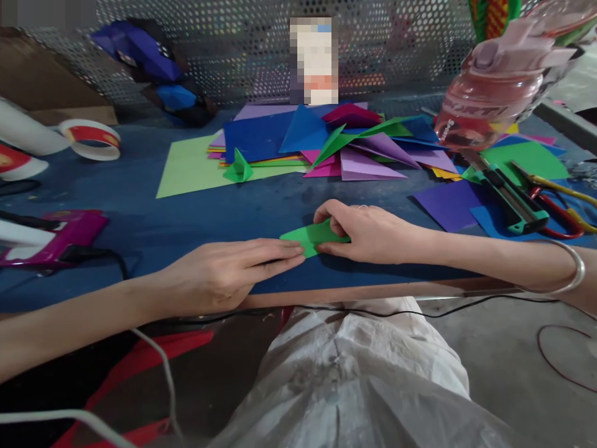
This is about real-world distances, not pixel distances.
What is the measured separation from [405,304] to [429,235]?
34.3 cm

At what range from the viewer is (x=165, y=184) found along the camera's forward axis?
0.389m

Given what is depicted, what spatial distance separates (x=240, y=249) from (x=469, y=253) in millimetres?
201

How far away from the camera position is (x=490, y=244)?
12.4 centimetres

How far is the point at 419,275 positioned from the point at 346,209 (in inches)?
5.01

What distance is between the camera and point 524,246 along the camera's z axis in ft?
0.389

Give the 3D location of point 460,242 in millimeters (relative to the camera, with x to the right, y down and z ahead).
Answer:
(130, 20, 133)

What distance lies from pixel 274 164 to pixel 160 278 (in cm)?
26.3

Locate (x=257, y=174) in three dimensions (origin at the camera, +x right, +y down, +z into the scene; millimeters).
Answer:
(-64, -110, 355)

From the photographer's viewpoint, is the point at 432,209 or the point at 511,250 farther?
the point at 432,209

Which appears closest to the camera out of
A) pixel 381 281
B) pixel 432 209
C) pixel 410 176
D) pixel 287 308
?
pixel 381 281

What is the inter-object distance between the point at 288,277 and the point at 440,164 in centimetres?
30.7

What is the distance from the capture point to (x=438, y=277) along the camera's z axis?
0.185m

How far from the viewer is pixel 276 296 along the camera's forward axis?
0.729 feet

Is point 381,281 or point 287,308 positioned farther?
point 287,308

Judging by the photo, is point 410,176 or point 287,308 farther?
point 287,308

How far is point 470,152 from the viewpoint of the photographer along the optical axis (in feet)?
0.808

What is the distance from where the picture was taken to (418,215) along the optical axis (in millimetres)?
233

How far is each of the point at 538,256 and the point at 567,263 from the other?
0.074ft

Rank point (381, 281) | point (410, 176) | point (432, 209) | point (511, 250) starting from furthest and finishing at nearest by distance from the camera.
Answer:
1. point (410, 176)
2. point (432, 209)
3. point (381, 281)
4. point (511, 250)

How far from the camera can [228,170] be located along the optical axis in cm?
36.3

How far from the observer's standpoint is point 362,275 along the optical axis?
208mm

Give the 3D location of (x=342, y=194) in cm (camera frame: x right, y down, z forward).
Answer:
(6.6, -6.0, 28.7)
